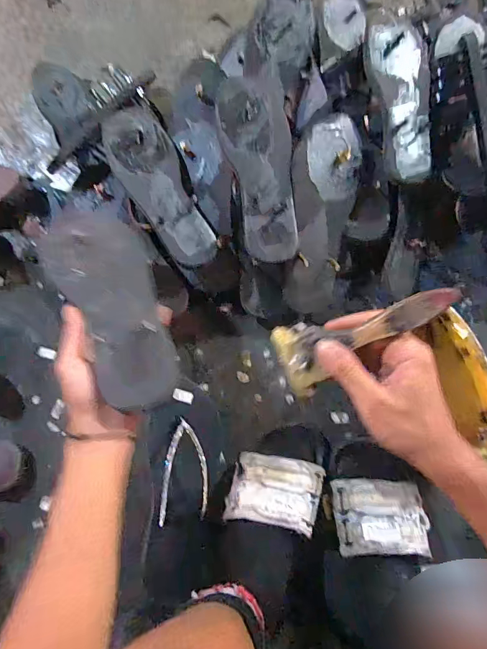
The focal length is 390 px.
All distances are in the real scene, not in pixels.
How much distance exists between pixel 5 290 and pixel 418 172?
621 mm

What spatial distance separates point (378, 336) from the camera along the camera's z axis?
30.5 cm

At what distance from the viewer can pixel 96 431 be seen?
35.9cm

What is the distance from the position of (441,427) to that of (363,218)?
0.321 meters

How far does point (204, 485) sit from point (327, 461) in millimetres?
164

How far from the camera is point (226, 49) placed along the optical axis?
0.605 meters

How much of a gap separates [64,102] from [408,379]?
0.619 m

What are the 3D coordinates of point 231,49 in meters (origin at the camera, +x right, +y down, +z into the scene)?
(-0.018, -0.432, 0.601)

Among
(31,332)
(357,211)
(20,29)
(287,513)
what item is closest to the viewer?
(287,513)

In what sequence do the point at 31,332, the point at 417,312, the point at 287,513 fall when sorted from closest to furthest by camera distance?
the point at 417,312, the point at 287,513, the point at 31,332

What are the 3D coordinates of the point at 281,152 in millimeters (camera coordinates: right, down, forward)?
(48, -218, 486)

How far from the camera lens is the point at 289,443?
0.530 m

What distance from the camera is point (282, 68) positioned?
0.523 metres

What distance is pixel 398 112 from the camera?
0.488m

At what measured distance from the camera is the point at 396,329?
0.989 ft

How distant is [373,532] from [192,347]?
0.316 metres

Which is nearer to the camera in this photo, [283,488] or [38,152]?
[283,488]

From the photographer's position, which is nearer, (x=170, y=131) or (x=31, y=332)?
(x=170, y=131)

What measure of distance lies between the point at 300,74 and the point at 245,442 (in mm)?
513

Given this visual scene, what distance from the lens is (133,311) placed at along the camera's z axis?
49.3 cm

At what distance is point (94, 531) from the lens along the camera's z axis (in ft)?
1.109

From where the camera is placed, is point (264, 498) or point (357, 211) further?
point (357, 211)

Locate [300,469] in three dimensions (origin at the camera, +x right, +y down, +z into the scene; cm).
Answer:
(7.1, 17.8, 47.8)
